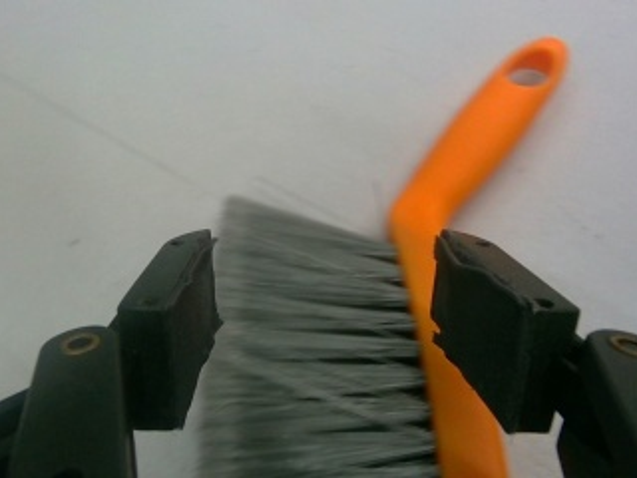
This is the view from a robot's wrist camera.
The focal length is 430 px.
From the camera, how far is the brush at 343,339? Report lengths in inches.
That's 5.3 inches.

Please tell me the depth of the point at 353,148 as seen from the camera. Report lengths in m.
It's 0.183 meters away.

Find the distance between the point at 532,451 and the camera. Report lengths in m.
Approximately 0.105 meters.

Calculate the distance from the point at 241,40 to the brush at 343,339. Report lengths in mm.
Approximately 167 millimeters.

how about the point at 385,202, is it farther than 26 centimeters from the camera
no

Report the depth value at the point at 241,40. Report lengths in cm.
22.2 centimeters or so.

